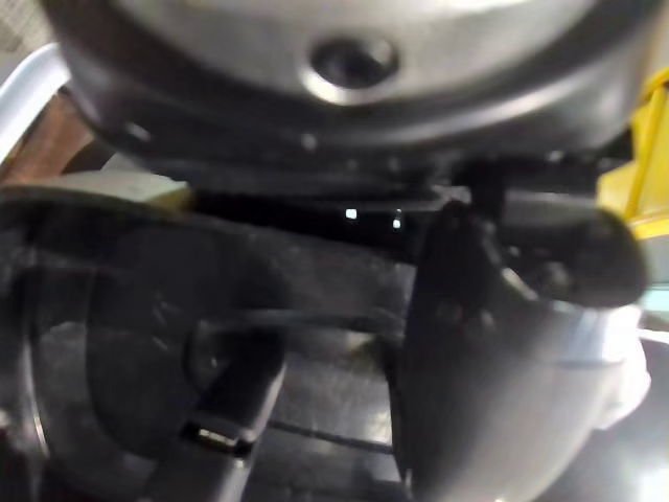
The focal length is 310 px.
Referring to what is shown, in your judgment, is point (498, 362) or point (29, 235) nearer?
point (498, 362)

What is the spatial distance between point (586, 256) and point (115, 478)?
232 mm

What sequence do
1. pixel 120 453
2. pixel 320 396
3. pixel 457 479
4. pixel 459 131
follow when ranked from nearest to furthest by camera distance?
pixel 459 131 < pixel 457 479 < pixel 320 396 < pixel 120 453

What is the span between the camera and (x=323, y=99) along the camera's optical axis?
0.043 meters

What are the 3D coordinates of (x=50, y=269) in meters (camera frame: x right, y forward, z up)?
(-0.137, 0.141, -0.001)

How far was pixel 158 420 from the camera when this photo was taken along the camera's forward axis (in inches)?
6.30

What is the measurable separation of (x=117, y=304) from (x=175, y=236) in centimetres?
6.3

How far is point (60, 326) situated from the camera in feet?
0.503

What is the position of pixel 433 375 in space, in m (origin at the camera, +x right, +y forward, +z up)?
(0.019, 0.071, -0.025)

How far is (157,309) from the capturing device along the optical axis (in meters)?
0.145

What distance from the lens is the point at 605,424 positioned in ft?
0.238

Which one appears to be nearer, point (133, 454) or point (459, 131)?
point (459, 131)

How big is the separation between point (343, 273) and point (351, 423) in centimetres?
5.8

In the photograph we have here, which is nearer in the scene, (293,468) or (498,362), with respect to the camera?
(498,362)

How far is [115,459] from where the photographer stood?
167 millimetres

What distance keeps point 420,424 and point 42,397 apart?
201mm

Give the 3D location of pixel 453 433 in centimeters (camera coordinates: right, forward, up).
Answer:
(2.3, 6.9, -3.7)

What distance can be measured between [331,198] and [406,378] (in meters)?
0.050

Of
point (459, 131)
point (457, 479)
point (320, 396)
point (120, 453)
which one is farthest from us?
point (120, 453)

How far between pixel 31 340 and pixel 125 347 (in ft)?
0.170

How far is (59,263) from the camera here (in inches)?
5.51

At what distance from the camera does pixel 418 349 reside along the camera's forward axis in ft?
0.248

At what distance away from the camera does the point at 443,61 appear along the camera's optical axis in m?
0.041
